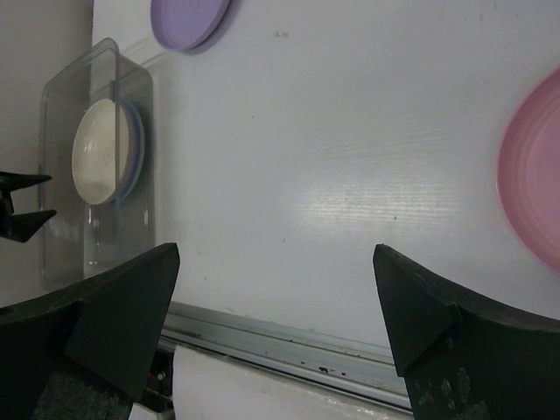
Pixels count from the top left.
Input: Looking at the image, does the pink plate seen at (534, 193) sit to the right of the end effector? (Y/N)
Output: Y
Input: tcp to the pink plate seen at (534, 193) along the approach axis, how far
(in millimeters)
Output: Moving straight along its axis, the tool tip reaches the level of the pink plate seen at (534, 193) after 111 millimetres.
